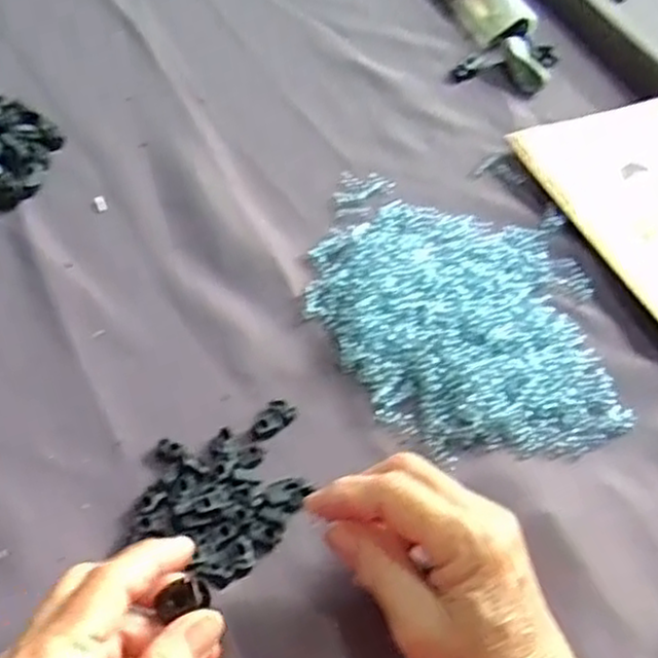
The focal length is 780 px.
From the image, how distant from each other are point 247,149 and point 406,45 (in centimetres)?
18.5

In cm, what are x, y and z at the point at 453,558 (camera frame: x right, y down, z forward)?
(4.6, 8.5, 29.0)

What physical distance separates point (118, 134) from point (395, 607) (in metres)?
0.368

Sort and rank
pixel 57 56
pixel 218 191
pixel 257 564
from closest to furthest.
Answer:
pixel 257 564 < pixel 218 191 < pixel 57 56

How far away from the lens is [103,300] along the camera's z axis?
0.437m

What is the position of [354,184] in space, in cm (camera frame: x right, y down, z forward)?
(1.6, -9.5, 52.2)

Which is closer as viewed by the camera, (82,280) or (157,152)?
(82,280)

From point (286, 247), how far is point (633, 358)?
0.213 m

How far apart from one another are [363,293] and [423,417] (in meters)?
0.080

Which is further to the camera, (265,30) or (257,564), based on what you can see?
(265,30)

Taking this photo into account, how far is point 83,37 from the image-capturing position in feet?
1.924

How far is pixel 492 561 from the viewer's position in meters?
0.289

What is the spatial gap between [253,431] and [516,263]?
7.86 inches

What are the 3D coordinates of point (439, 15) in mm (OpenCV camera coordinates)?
(92, -260, 667)

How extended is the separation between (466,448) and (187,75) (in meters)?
0.347

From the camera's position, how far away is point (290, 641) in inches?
13.00

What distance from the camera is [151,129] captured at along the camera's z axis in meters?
0.534

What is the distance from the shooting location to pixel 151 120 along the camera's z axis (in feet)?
1.768

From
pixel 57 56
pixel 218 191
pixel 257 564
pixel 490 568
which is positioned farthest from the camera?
pixel 57 56

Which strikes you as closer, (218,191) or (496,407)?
(496,407)

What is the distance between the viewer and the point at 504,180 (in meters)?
0.544

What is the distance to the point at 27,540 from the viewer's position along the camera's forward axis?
0.344 metres

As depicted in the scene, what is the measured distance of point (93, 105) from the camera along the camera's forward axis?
542 millimetres
